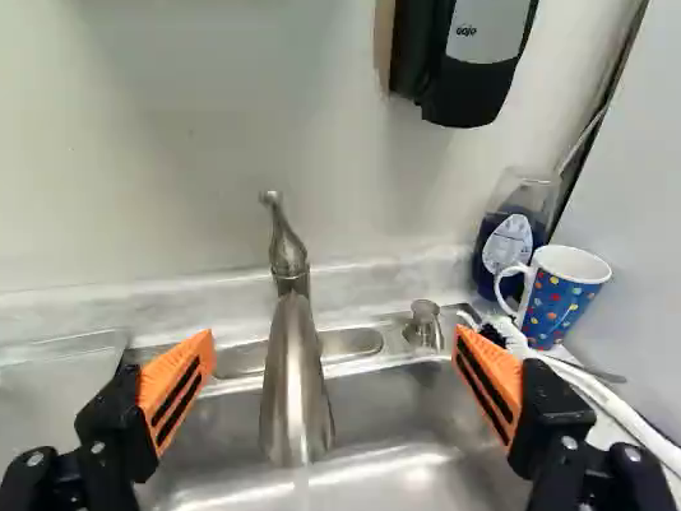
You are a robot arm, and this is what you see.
Quick one: depth of the brushed-metal faucet at pixel <293, 394> in centimetres? Number only.
19.8
What's the range from the camera to point <351, 135> in centimetres? Number only.
41.1
How far does point <579, 449> lie from the point of view of this shot in centimetres? Number only.
10.4
Tell me which of point <51, 43> and point <383, 398> sits nearer to the lens.
point <51, 43>
Camera distance of point <37, 338> in centimetres? Number only.
43.9
Which one is more in the foreground, point <432, 503> or point <165, 78>?
point <165, 78>
